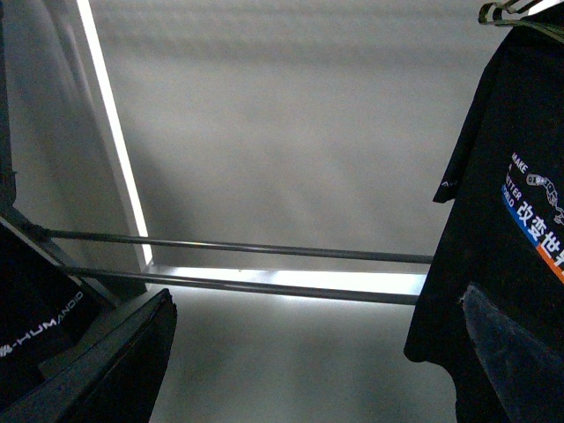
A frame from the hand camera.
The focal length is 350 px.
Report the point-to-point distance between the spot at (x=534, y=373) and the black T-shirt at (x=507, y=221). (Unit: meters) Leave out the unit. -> 0.613
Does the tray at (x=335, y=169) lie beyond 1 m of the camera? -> no tray in view
